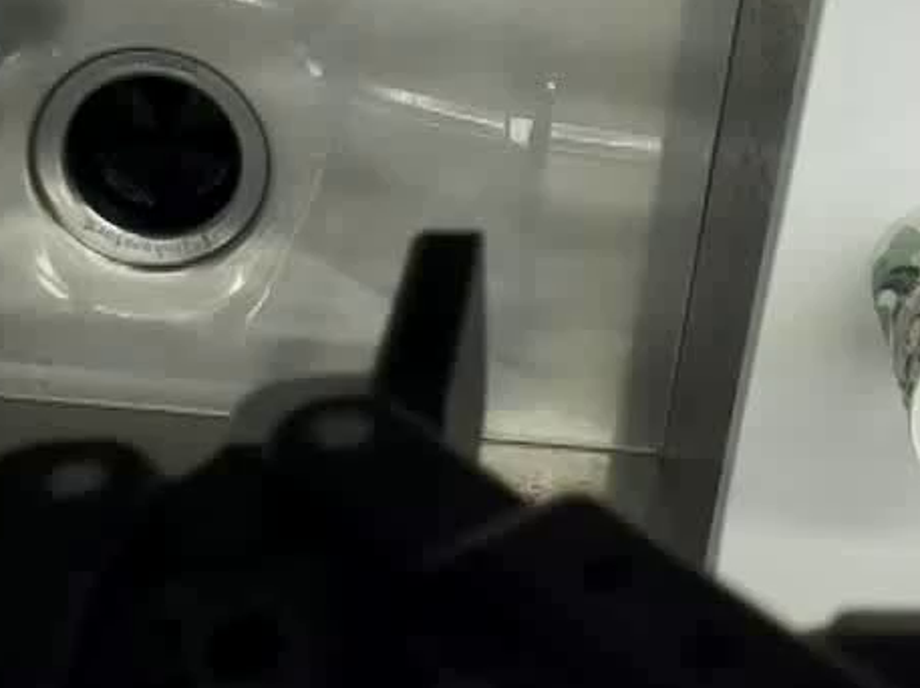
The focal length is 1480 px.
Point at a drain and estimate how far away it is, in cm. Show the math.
Location: (149, 153)
Edges: (39, 117), (261, 200)
Apparent span = √((261 − 39)² + (200 − 117)²) = 237 px
Actual span ≈ 11.4 cm
Depth = focal length × actual span ÷ apparent span = 1480 × 11.4 ÷ 237 = 71.2 cm
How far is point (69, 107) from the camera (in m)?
0.72
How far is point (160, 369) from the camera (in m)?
0.77
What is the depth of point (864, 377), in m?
0.62
